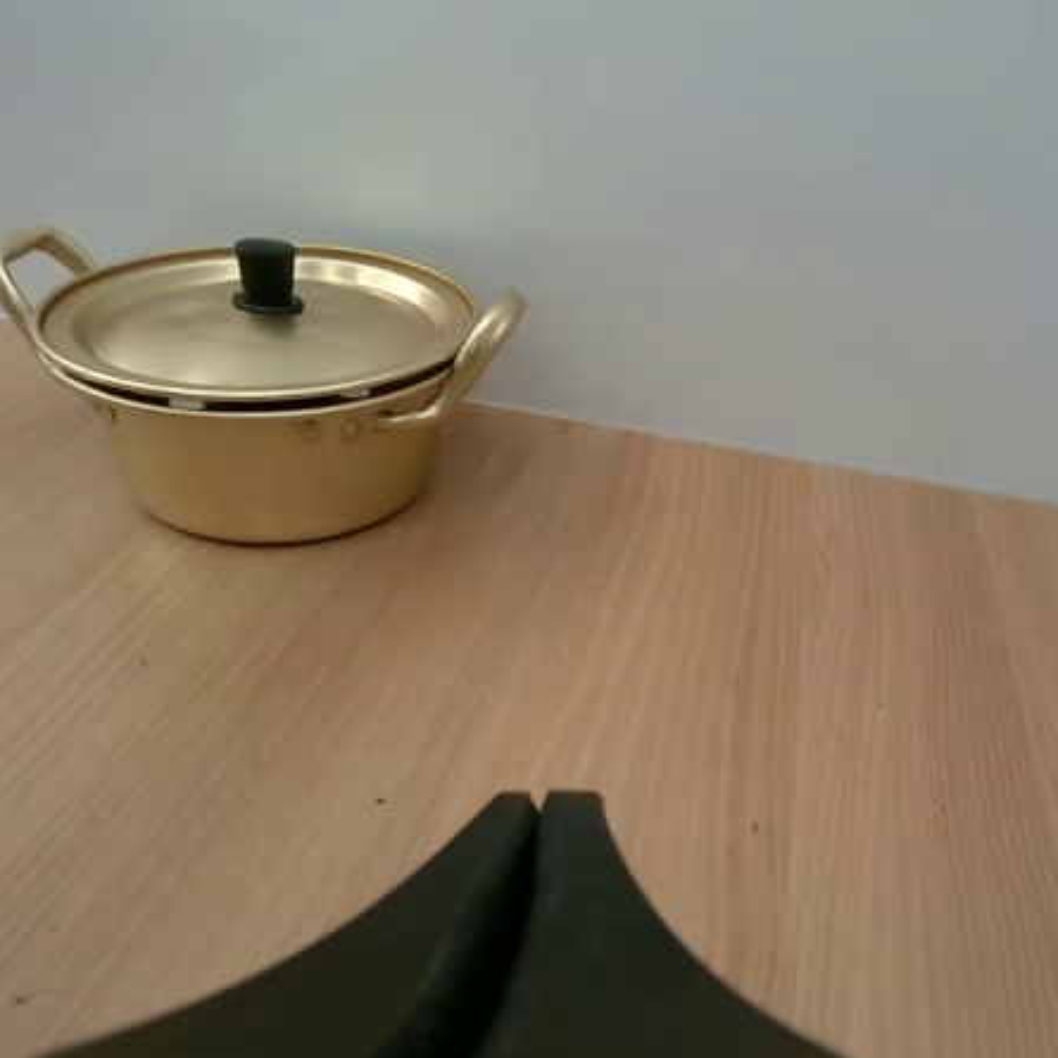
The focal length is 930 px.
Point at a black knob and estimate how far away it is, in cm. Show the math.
Position in the image: (267, 262)
Endpoints: (268, 241), (268, 315)
Size in the image = 315 - 241 = 74 px
Actual size ≈ 2.8 cm
Distance = focal length * actual size / size in the image = 930 * 2.8 / 74 = 35.2 cm
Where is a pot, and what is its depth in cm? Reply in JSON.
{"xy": [272, 414], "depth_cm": 31.8}
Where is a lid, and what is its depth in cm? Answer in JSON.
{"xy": [260, 319], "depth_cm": 36.1}
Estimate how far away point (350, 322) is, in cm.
37.6
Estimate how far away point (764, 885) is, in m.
0.265
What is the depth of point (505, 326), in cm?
35.5
